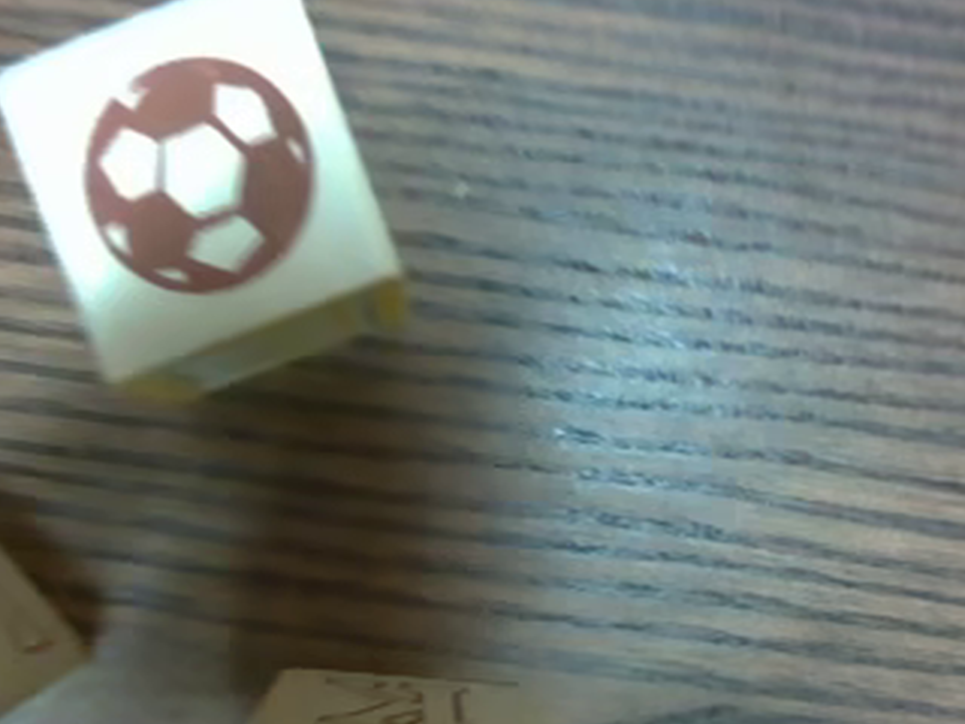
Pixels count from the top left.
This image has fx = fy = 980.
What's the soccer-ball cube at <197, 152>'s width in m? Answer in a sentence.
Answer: The true width of the soccer-ball cube at <197, 152> is 0.020 meters.
